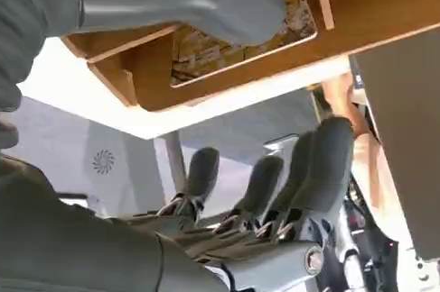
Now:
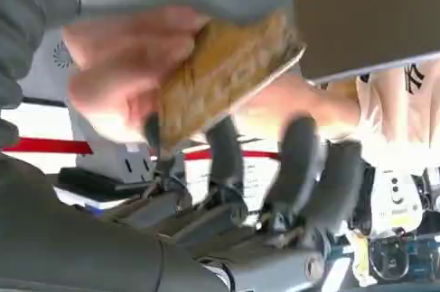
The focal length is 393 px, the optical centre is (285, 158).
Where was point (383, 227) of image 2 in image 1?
out of view
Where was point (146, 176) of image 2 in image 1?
hidden
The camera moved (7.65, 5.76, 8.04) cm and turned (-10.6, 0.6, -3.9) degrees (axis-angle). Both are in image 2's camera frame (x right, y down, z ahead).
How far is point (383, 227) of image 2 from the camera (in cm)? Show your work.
In image 1: out of view, so can't triangulate
Depth: about 191.8 cm
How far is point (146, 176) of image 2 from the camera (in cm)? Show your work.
In image 1: hidden, so can't triangulate
Depth: about 136.7 cm
